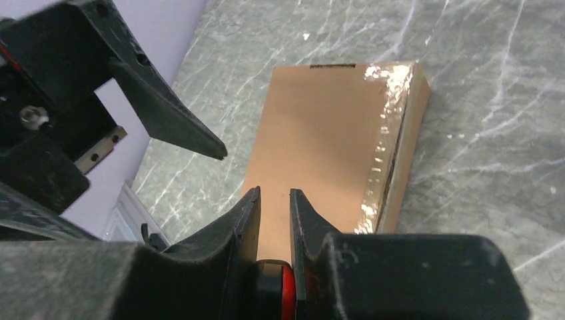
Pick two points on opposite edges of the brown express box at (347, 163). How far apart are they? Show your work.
Real span ~ 18.7 cm
Endpoints: (255, 140), (407, 178)
Span in the image = sqrt((407 - 255)**2 + (178 - 140)**2) = 157 px
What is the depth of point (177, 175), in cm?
58.0
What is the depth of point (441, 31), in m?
0.32
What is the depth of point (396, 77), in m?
0.28
